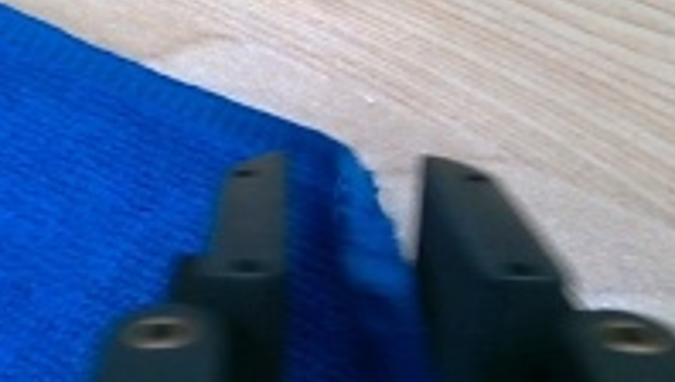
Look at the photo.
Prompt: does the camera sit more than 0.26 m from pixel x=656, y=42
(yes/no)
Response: No

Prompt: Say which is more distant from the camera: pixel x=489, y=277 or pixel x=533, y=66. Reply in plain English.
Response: Probably pixel x=533, y=66.

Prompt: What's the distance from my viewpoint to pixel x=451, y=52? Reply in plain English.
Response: It's 0.136 m away.

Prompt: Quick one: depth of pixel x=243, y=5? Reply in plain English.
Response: Estimated at 0.140 m.

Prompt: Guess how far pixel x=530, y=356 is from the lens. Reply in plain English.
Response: Its depth is about 0.074 m.

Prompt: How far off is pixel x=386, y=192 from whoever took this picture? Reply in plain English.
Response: Estimated at 0.106 m.

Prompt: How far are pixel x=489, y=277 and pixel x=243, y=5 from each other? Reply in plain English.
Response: About 0.087 m.

